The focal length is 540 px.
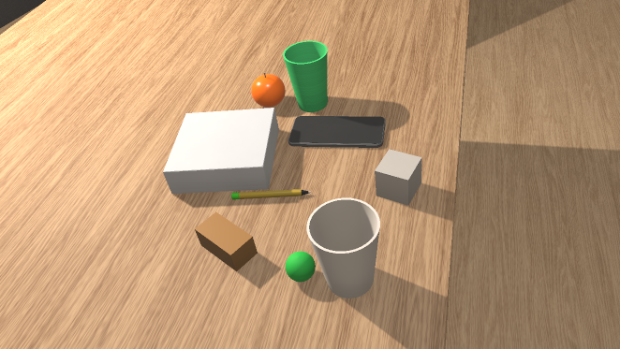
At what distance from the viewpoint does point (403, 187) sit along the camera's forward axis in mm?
748

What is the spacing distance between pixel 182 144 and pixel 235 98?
19.9cm

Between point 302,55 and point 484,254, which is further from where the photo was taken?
point 484,254

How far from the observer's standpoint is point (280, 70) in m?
1.08

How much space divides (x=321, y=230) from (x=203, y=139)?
0.30 meters

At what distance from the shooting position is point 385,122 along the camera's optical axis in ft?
2.97

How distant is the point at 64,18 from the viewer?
4.594 ft

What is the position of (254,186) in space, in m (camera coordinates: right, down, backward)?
(-0.085, 0.019, -0.827)

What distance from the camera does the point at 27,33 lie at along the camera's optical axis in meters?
1.36

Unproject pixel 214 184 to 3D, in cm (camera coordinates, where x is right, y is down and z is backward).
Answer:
(-14.5, 1.6, -83.0)

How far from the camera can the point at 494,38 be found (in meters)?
2.54

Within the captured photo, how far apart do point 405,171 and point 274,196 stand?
199mm

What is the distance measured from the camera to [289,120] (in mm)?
953

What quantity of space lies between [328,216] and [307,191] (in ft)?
0.50

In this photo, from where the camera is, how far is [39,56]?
1.26 meters

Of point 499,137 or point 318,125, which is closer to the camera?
point 318,125
